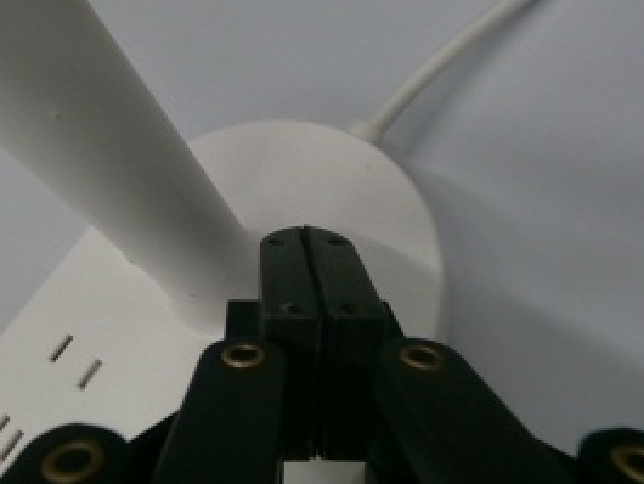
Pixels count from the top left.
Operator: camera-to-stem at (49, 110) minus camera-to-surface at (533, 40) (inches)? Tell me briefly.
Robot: Roughly -4.4 inches.
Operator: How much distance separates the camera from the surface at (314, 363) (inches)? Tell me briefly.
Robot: Around 2.9 inches.
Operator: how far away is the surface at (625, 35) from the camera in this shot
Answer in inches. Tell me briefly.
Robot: The depth is 6.6 inches.
